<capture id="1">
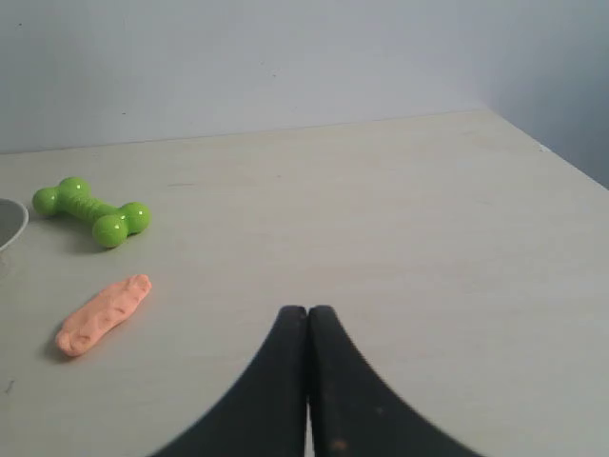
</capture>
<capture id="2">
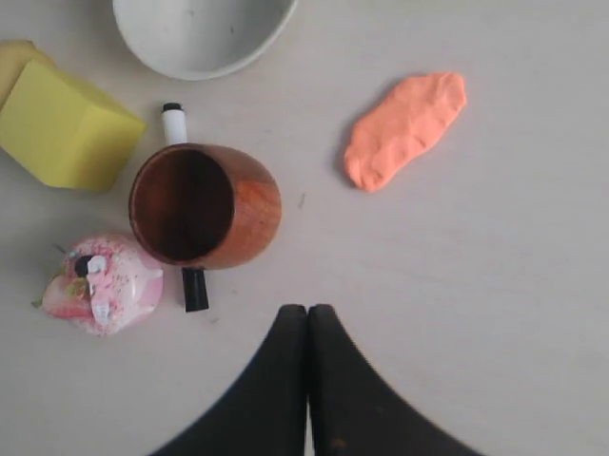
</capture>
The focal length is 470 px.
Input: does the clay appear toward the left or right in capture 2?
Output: right
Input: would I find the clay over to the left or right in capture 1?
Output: left
